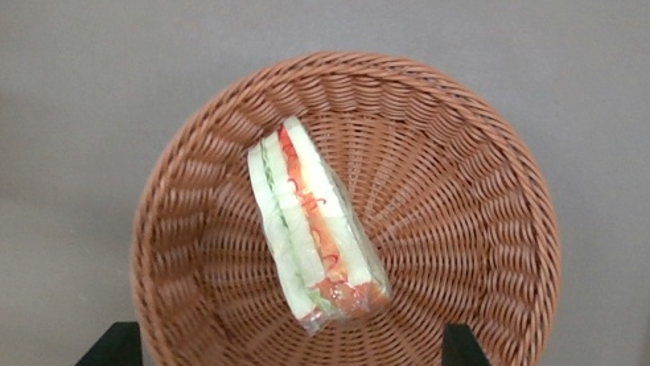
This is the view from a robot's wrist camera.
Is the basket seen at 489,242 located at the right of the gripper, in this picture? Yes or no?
Yes.
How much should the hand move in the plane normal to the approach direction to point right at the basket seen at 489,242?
Right: 13.2 cm / down: 4.1 cm.
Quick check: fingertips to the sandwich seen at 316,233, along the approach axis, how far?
13.2 cm.
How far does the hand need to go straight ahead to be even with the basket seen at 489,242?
22.1 cm.
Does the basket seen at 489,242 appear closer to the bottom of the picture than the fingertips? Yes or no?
No.
